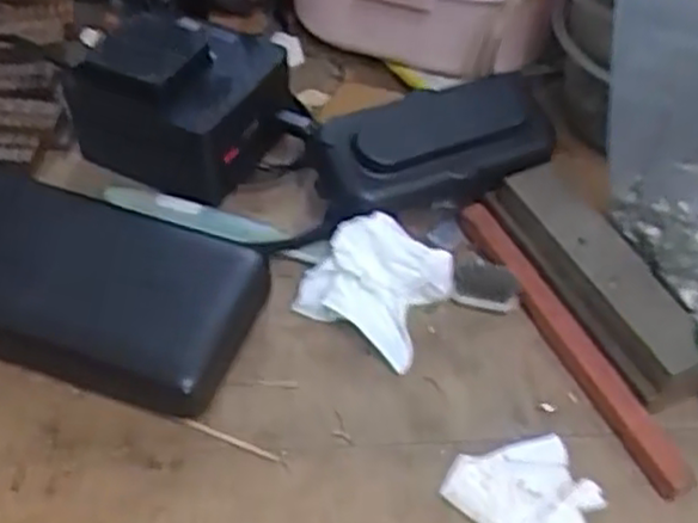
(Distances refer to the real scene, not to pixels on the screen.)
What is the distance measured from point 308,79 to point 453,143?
0.380ft

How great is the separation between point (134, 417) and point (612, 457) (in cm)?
17.9

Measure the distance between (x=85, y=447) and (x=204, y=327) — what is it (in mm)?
60

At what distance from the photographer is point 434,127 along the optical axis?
1.171 ft

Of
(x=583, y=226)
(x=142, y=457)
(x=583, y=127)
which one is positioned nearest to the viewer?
(x=142, y=457)

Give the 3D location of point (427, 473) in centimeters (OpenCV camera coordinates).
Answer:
(2.8, 7.7, 30.3)

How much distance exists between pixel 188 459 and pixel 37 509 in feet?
0.17

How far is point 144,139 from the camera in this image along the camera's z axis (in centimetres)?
35.6

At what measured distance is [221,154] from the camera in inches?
14.47

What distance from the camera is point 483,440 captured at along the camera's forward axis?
0.31 meters

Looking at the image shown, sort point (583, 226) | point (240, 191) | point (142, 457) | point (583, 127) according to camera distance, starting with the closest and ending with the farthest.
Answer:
point (142, 457) < point (583, 226) < point (240, 191) < point (583, 127)

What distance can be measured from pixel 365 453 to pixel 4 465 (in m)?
0.13

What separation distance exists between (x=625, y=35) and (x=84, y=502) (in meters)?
0.25

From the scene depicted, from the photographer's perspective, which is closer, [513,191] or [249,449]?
[249,449]

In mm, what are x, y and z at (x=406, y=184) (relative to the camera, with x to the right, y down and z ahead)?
(24, -32, 348)

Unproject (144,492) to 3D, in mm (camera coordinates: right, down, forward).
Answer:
(-72, 81, 298)

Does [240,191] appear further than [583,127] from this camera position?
No

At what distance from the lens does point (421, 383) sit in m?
0.33

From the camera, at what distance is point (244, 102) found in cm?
36.1

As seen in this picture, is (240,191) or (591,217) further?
(240,191)

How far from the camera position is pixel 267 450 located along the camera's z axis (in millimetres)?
309

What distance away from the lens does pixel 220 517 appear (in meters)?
0.29

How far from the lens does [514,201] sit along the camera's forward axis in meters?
0.36
